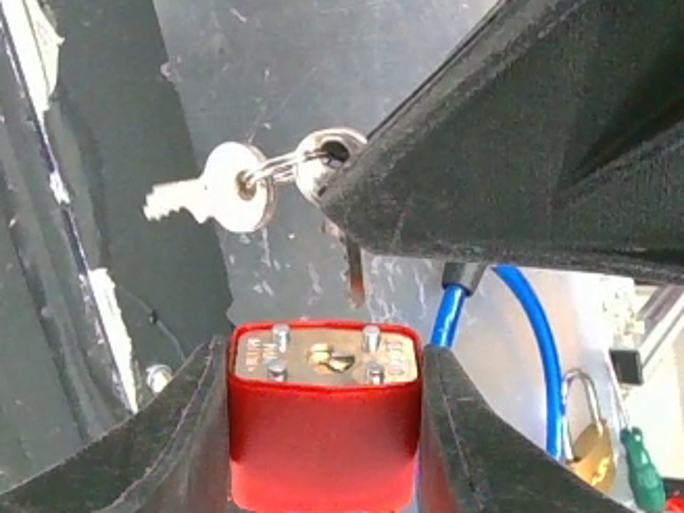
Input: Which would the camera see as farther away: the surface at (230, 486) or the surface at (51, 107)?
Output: the surface at (51, 107)
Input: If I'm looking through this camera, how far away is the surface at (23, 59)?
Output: 0.274 m
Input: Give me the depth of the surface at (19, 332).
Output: 0.274 m
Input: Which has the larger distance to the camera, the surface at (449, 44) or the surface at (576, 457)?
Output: the surface at (576, 457)
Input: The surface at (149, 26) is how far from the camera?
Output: 0.313 m
